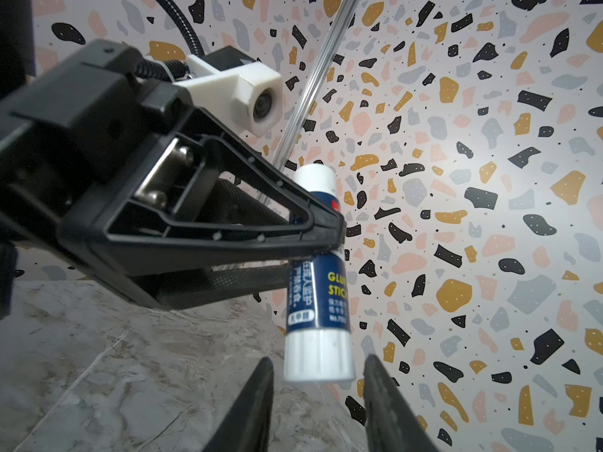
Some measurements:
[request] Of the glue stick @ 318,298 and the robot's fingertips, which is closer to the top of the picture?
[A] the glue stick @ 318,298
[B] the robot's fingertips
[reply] A
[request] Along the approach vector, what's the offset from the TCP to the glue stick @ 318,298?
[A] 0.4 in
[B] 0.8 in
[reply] A
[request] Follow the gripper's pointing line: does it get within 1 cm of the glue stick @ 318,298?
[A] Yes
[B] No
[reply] B
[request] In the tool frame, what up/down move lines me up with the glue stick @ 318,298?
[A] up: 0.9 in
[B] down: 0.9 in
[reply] A
